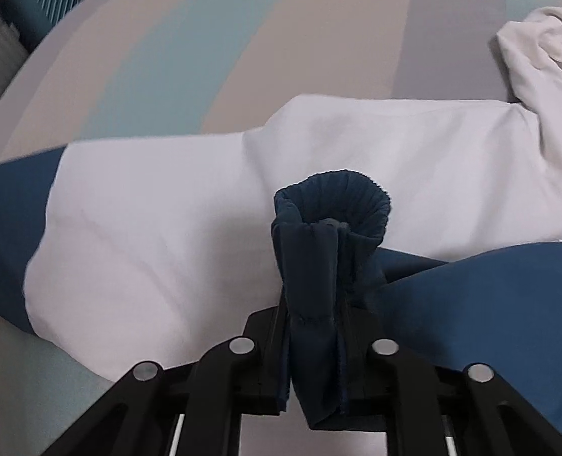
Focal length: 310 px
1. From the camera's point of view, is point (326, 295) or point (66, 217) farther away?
point (66, 217)
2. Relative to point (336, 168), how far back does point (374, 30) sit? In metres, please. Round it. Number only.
0.08
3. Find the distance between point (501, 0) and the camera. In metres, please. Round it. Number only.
0.26
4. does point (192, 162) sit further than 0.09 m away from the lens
Yes.
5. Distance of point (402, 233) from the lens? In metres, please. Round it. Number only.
0.18
